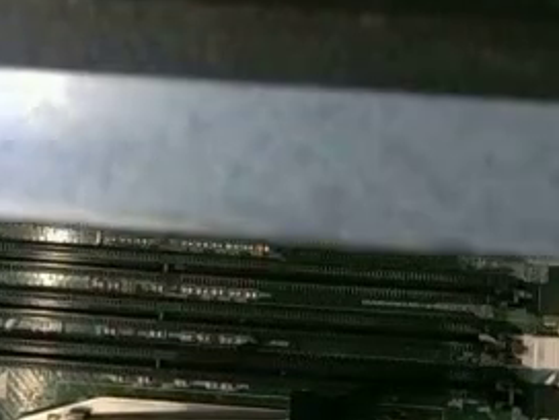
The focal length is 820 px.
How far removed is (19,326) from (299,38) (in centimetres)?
16.3

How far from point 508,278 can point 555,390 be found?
0.024m

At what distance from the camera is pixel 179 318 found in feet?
0.600

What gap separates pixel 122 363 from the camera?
7.23 inches

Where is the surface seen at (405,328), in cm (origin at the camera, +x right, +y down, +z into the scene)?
(2.8, 2.5, 18.2)

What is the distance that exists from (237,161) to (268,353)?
152 millimetres

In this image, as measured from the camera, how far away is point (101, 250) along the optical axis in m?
0.182

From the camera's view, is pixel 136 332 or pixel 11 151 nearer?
pixel 11 151

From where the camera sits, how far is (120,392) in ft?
0.604

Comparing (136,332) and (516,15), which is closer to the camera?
(516,15)

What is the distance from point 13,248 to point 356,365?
0.262ft

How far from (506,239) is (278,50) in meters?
0.013

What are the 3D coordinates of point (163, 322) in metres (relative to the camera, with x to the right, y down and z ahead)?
(-0.025, 0.024, 0.183)

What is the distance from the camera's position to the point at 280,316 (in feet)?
0.599

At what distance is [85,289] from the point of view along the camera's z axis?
0.183 metres

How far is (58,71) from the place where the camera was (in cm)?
3.5

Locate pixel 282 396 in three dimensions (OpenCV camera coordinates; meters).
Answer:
(0.001, 0.040, 0.184)

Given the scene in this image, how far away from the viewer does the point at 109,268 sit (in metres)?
0.183

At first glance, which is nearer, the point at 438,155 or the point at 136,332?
the point at 438,155

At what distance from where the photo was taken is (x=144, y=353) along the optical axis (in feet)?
0.602
